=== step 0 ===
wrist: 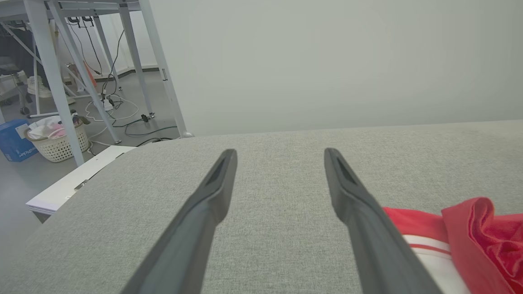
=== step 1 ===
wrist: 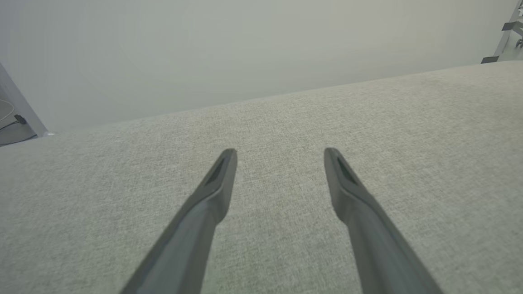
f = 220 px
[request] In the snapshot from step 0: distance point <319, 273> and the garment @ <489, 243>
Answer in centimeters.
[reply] 13.3 centimeters.
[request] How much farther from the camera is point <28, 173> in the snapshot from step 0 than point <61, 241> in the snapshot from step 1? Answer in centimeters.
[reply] 100.7 centimeters.
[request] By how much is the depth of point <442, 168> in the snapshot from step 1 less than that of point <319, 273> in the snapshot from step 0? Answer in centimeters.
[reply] 5.1 centimeters.
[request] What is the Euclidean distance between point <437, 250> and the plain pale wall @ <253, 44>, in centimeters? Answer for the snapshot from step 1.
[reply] 44.7 centimeters.
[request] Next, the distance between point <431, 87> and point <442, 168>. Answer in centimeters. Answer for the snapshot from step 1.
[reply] 17.9 centimeters.
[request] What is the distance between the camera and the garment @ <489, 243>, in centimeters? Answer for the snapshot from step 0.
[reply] 14.8 centimeters.
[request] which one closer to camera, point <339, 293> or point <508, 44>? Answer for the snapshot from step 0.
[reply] Point <339, 293>.
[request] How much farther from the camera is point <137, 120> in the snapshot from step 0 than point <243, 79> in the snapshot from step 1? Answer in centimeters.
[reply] 105.7 centimeters.
